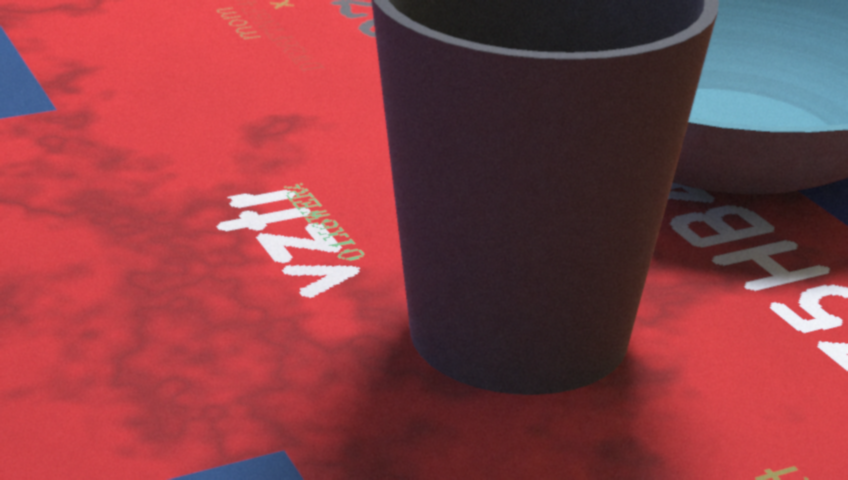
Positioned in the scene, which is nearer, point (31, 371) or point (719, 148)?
point (31, 371)

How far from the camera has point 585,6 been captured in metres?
0.40

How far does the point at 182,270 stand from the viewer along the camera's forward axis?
1.416 feet

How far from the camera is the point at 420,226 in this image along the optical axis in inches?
14.73

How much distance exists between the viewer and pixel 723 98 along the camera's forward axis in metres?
0.53

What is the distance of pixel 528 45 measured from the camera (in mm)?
407

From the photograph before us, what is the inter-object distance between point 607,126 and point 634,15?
0.06m

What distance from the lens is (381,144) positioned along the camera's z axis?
500 millimetres

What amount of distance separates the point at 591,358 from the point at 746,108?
0.16 meters

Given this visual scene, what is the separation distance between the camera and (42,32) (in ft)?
1.86

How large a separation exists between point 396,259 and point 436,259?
0.217 feet

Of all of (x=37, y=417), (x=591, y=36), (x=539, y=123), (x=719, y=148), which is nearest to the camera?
(x=539, y=123)

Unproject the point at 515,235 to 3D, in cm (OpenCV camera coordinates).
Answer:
(2.0, -0.1, 36.0)

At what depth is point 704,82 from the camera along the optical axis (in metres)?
0.54

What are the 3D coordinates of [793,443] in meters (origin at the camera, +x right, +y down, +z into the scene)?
(0.083, 0.045, 0.374)

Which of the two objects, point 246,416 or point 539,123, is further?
point 246,416

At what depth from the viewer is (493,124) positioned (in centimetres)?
34.5

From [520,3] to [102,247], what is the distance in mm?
129

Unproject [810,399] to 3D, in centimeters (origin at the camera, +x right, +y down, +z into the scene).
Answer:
(9.0, 3.7, 38.9)

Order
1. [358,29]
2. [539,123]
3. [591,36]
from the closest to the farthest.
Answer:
[539,123] → [591,36] → [358,29]

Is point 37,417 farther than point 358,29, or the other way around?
point 358,29

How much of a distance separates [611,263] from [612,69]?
2.04 inches

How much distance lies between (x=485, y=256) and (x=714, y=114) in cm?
17.5
